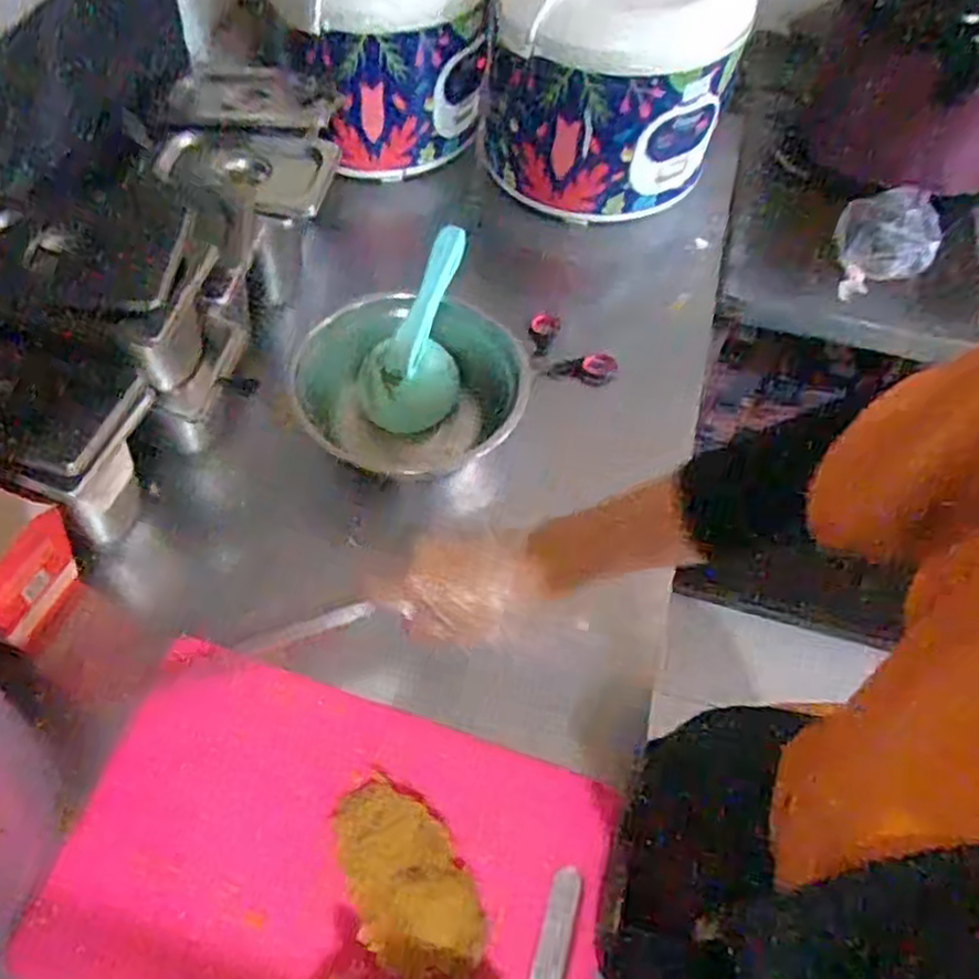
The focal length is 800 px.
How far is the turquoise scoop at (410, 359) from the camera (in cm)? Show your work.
Opposite edges: (439, 230), (433, 429)
Real span ≈ 18.9 cm
Span in pixels = sqrt((439 - 433)^2 + (429 - 230)^2) = 199 px
Distance from the camera = focal length * real span / span in pixels = 800 * 18.9 / 199 = 76.0 cm
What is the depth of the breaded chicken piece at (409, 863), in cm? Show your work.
Opposite edges: (379, 772), (434, 978)
Real span ≈ 13.9 cm
Span in pixels = sqrt((434 - 379)^2 + (978 - 772)^2) = 213 px
Distance from the camera = focal length * real span / span in pixels = 800 * 13.9 / 213 = 52.2 cm
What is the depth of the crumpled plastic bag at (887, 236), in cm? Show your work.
Opposite edges: (928, 193), (840, 300)
Real span ≈ 16.6 cm
Span in pixels = sqrt((928 - 840)^2 + (300 - 193)^2) = 139 px
Distance from the camera = focal length * real span / span in pixels = 800 * 16.6 / 139 = 95.5 cm
